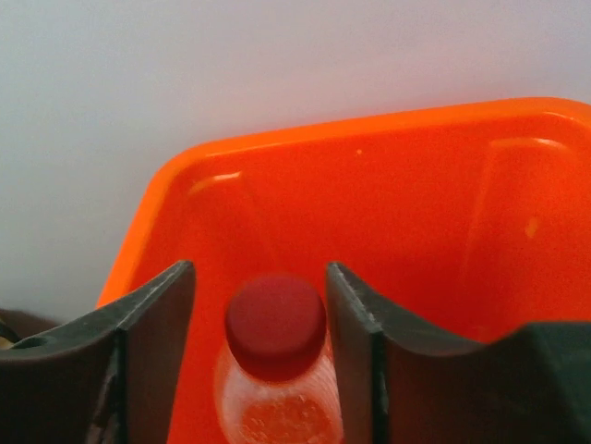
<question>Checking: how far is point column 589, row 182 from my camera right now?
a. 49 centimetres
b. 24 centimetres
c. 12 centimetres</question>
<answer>b</answer>
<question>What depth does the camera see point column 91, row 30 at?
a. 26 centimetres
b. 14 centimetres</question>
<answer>a</answer>
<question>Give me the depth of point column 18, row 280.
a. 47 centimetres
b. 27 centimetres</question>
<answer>a</answer>
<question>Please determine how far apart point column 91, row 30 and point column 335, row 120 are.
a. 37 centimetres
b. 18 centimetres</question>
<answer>b</answer>
